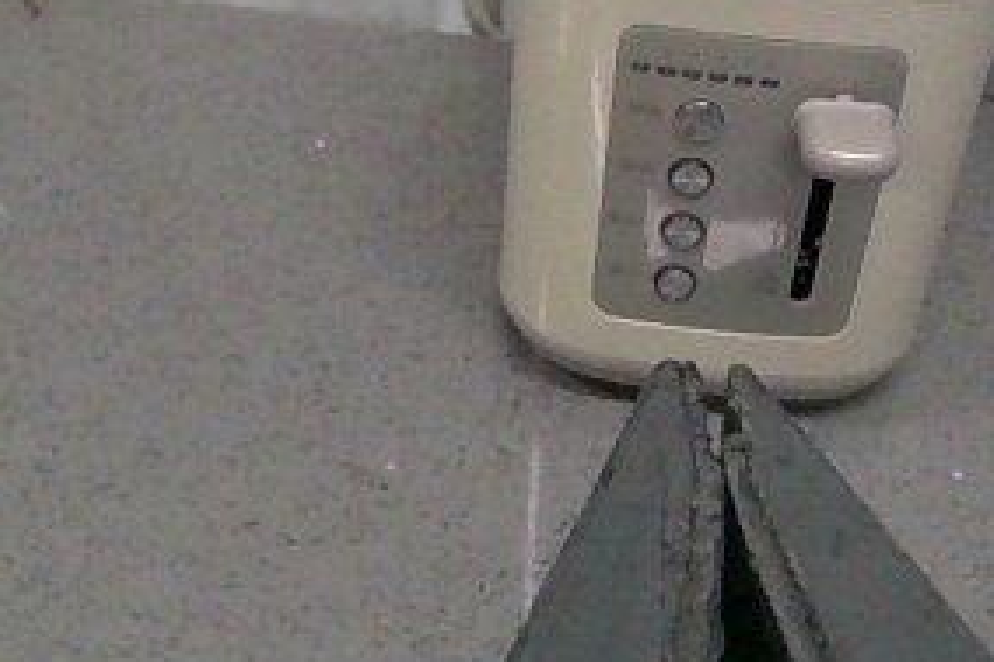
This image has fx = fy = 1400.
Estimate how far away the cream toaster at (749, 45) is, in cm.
42.0
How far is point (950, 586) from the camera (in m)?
0.431
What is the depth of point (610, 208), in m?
0.432
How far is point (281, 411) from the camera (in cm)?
47.2
